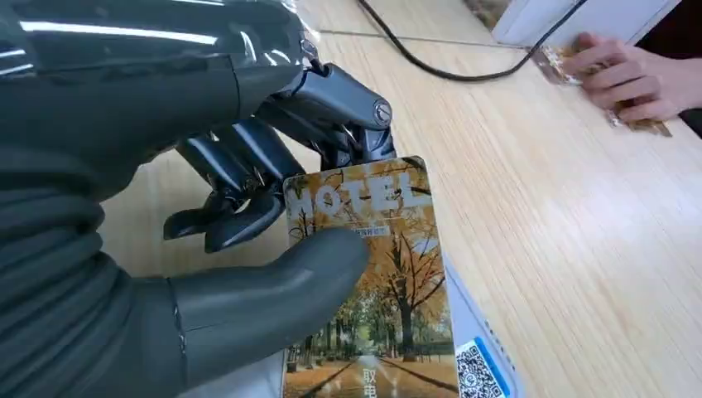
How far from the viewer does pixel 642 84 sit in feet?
1.315

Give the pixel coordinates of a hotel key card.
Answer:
(372, 283)

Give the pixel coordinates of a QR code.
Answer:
(479,365)
